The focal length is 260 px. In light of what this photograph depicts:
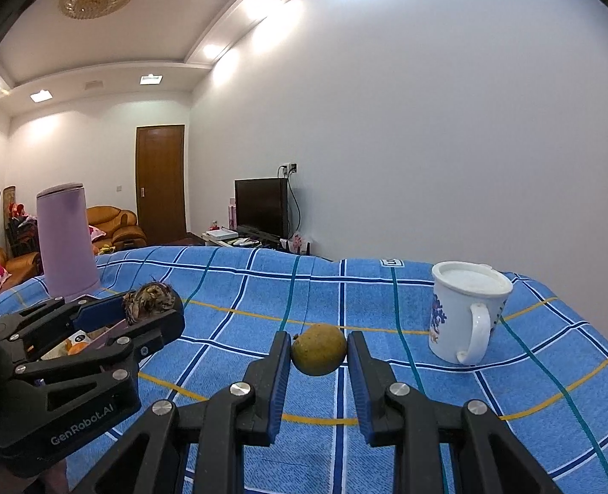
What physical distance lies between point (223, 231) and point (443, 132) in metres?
2.105

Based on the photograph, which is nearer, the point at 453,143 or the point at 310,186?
the point at 453,143

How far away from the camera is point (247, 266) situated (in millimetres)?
424

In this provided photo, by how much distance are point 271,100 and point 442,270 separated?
2240 millimetres

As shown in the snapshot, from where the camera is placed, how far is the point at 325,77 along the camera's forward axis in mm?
1539

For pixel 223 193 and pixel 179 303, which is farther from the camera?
pixel 223 193

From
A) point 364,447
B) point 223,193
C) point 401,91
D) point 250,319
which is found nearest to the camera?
point 364,447

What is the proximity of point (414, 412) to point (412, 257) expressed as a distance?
4.364 ft

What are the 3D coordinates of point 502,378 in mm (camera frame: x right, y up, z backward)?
(212, -135, -192)

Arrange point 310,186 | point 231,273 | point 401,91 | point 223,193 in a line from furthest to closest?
point 223,193
point 310,186
point 401,91
point 231,273

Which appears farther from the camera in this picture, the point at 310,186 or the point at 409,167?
the point at 310,186

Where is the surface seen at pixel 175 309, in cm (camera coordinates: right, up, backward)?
(-8.2, -3.8, -14.9)

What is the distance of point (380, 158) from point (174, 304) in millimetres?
1400

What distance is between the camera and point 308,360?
0.107 meters

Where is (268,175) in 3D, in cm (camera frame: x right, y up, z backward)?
(-31.1, 61.8, -219.8)

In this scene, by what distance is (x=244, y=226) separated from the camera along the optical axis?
2348 mm

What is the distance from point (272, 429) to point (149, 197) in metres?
4.621

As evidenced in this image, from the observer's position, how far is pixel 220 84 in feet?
9.298

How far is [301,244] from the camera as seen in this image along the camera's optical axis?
1.796 metres

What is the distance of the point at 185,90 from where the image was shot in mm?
3714

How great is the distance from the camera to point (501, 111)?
2.582 ft

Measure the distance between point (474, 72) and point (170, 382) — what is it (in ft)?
4.826

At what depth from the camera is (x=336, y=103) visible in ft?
4.954
